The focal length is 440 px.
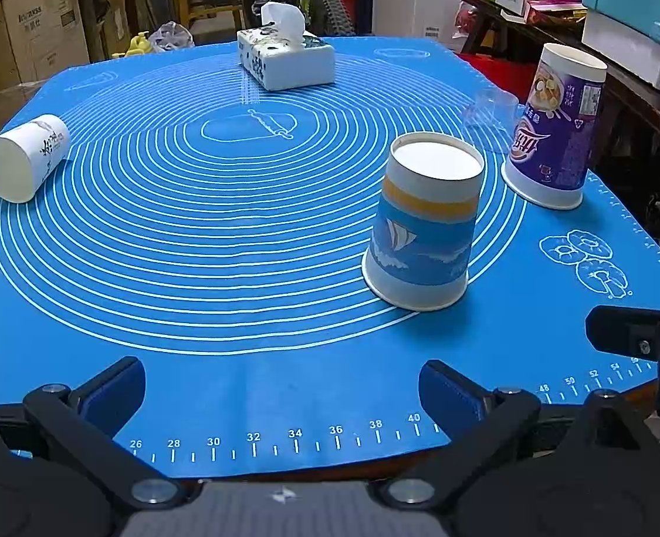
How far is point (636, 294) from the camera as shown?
27.1cm

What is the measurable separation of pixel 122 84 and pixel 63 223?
33.4cm

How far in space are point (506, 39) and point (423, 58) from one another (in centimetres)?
87.0

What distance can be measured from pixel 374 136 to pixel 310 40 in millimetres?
179

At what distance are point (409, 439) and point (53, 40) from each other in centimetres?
132.0

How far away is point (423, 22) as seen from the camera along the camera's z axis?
1.467 m

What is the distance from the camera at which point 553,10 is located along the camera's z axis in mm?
830

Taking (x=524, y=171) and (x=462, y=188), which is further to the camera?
(x=524, y=171)

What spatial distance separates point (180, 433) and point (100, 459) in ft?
0.475

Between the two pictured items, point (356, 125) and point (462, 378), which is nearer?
point (462, 378)

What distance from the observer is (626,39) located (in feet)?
2.118

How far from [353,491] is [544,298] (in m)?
0.249

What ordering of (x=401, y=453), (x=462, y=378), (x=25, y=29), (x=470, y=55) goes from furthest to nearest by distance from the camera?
1. (x=470, y=55)
2. (x=25, y=29)
3. (x=401, y=453)
4. (x=462, y=378)

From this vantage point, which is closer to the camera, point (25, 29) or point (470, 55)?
point (25, 29)

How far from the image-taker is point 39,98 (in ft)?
1.713

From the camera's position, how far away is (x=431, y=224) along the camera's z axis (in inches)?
8.81

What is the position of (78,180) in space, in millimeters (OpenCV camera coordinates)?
(-234, -83, 356)

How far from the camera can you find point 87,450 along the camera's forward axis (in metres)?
0.064

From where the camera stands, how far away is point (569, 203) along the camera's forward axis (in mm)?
337

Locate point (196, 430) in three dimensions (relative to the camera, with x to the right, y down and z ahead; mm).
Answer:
(-64, 80, 197)

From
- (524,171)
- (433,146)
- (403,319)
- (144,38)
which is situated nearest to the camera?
(433,146)

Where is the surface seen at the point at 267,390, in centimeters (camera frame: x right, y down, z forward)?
(-3.1, 6.3, 21.7)

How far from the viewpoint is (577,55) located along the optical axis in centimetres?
28.6
